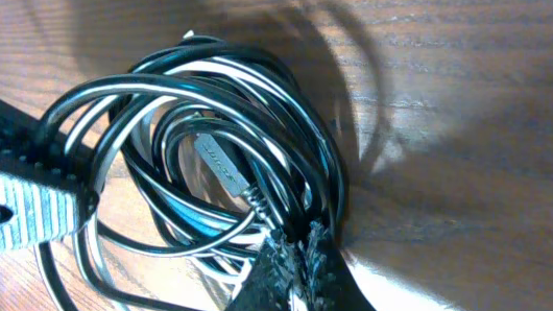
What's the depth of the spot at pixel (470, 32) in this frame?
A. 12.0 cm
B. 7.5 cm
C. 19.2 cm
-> B
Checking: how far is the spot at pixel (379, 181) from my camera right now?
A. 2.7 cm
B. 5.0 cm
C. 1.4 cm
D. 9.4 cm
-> D
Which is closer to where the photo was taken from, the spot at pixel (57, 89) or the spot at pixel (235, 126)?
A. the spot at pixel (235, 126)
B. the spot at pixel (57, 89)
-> A
